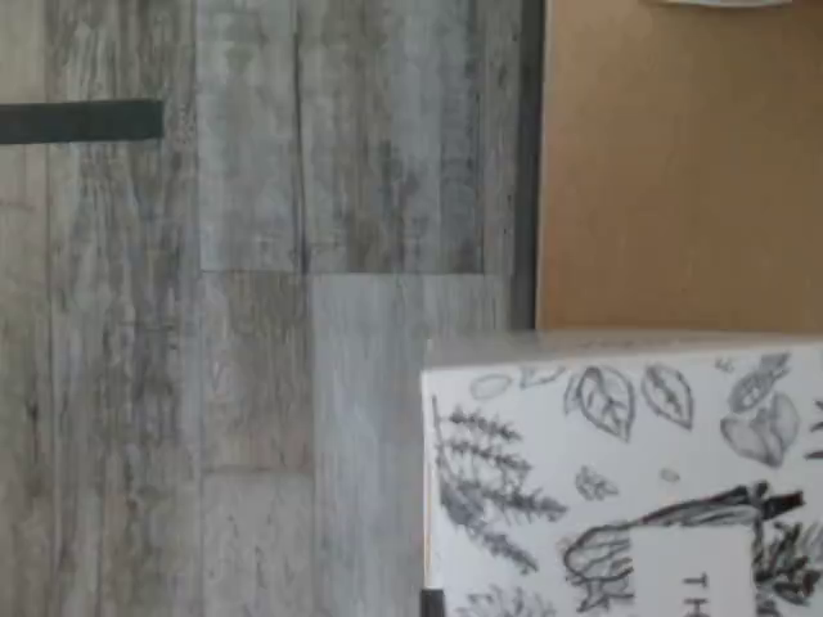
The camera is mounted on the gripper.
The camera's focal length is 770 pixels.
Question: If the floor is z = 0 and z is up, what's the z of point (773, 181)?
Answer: Its height is 75 millimeters.

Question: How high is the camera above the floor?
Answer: It's 369 millimeters up.

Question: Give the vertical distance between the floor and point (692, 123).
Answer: It's 75 millimeters up.

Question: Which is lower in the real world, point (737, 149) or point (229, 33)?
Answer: It's point (229, 33).

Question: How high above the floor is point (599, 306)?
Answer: Its height is 74 millimeters.

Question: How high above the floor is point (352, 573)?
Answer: It's 0 millimeters up.

